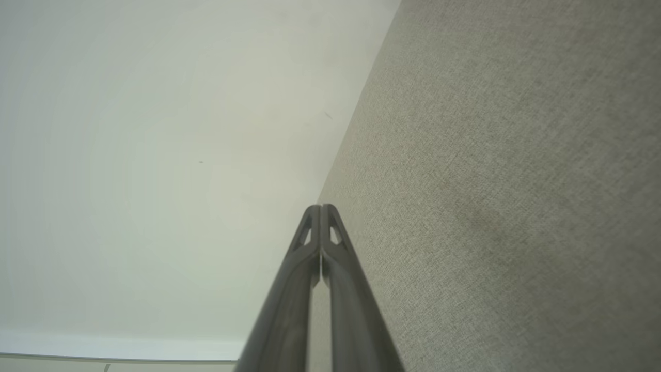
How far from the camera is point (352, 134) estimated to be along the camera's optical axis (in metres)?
0.369

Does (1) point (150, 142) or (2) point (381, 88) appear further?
(1) point (150, 142)

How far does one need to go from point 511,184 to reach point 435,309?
0.273 feet

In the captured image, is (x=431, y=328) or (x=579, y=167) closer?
(x=579, y=167)

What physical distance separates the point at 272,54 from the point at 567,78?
0.467 metres

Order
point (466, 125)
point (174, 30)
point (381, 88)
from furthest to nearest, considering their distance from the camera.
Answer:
point (174, 30), point (381, 88), point (466, 125)

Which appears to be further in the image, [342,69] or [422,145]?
[342,69]

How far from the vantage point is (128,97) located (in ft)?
1.470

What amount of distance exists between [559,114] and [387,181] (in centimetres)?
13.7

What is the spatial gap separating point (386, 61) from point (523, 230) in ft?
0.881

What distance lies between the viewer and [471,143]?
0.150m

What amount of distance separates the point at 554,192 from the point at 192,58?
1.734 ft

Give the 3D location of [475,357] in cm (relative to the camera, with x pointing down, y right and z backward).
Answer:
(7.6, 7.4, -12.4)

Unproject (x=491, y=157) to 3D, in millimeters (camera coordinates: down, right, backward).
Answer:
(-27, 89, -137)

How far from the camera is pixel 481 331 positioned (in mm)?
125

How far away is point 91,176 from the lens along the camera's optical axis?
0.510 m

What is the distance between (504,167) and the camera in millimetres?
129

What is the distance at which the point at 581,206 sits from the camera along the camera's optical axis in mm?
96

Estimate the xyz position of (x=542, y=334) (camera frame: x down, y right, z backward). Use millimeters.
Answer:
(53, 89, -100)

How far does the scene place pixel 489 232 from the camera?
0.130 m

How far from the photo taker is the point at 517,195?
4.75 inches

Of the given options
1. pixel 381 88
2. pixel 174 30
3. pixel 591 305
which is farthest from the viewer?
pixel 174 30

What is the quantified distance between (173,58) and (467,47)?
0.466 meters
